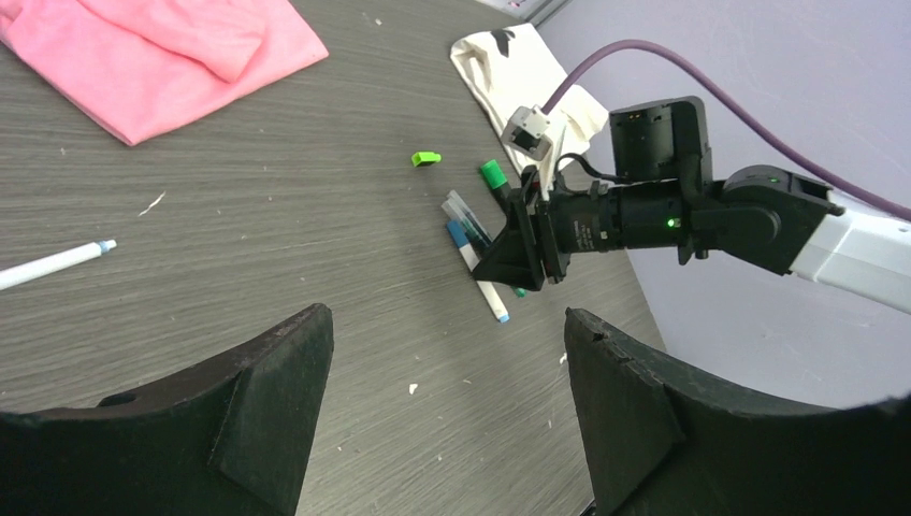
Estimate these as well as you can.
Would someone who claims the white-bodied pen seen at <24, 273> lies right of the image centre be mistaken?
1. yes 2. no
1
If the blue cap seen at <453, 226> were nudged slightly rightward in the image, would it get farther sideways from the white-bodied pen seen at <24, 273>?
1. no 2. yes
2
If a background remover erased everything farther away than the nearer of the blue cap seen at <453, 226> and the white-bodied pen seen at <24, 273>, would the blue cap seen at <453, 226> be erased?
1. no 2. yes
2
Suppose someone insists the white-bodied pen seen at <24, 273> is not farther from the camera than the blue cap seen at <453, 226>. Are they wrong or right?
1. right 2. wrong
1
